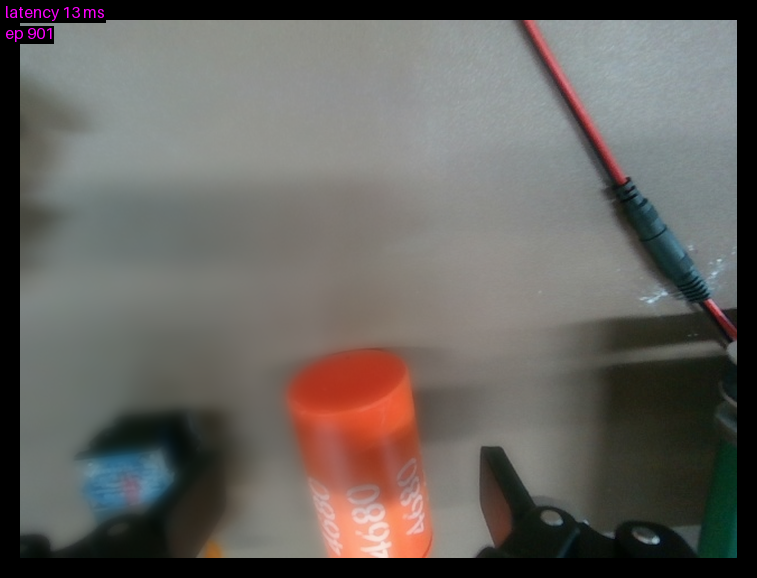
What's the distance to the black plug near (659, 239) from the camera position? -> 16 cm.
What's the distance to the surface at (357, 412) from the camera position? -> 14 cm.
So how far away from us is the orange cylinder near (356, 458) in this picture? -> 15 cm.
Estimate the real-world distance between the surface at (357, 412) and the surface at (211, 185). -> 10 cm.
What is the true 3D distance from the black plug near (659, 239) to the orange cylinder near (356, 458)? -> 14 cm.
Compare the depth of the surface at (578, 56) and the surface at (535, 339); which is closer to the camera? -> The surface at (578, 56).
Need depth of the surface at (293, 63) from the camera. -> 15 cm.
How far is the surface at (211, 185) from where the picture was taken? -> 16 cm.
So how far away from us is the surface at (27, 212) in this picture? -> 16 cm.
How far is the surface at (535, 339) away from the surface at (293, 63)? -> 14 cm.
